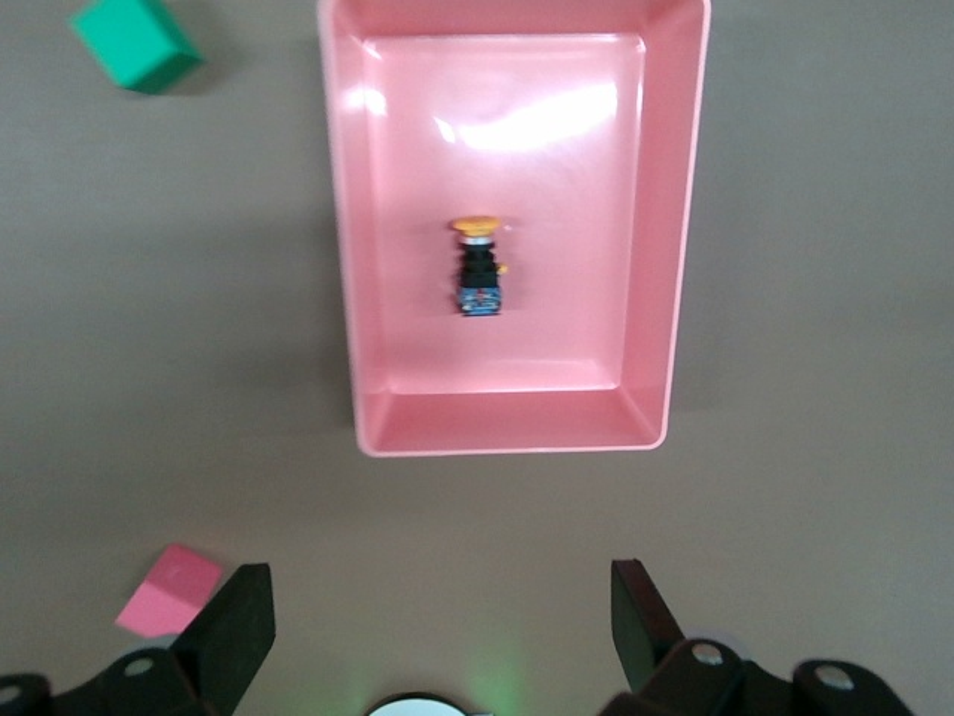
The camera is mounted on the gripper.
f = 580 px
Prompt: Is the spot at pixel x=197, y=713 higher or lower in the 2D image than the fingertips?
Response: lower

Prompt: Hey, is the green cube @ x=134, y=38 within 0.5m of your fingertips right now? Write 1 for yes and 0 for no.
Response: 1

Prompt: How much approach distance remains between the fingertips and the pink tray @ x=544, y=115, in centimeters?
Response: 32.4cm

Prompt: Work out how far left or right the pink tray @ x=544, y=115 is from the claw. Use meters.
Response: right 0.065m

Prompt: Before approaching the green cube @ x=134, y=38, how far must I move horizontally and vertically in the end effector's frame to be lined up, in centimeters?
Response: left 22.4cm and up 25.3cm

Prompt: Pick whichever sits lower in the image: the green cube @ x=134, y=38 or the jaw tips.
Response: the jaw tips

